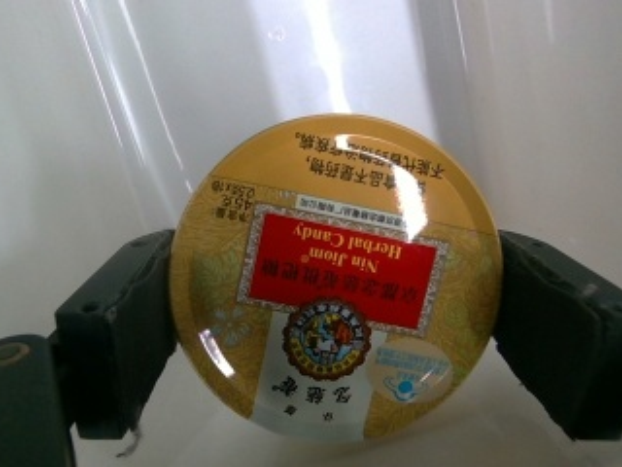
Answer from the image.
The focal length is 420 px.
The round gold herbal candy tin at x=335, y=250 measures 6.0 cm across.
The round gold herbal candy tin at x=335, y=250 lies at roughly 7.3 cm from the camera.
